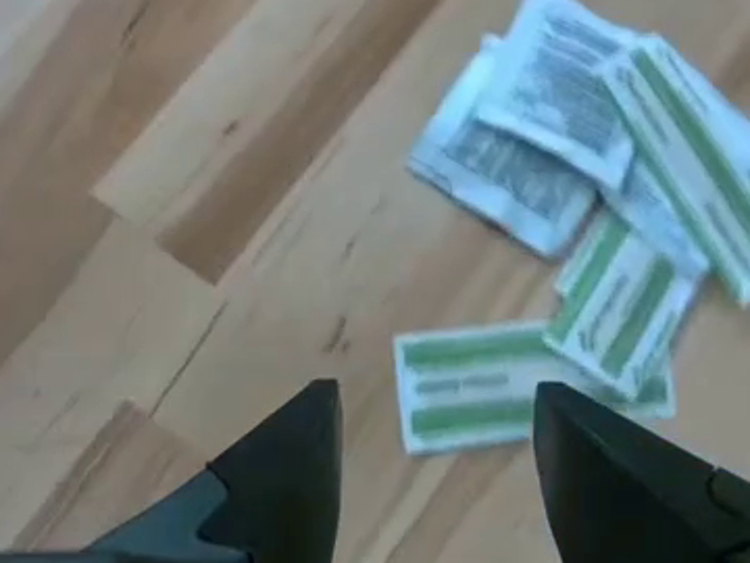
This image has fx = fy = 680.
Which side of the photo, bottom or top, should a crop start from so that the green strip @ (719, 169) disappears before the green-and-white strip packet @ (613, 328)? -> Top.
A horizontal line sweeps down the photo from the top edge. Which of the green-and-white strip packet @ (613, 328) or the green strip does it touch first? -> The green strip.
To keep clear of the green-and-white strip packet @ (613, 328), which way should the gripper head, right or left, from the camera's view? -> Left.
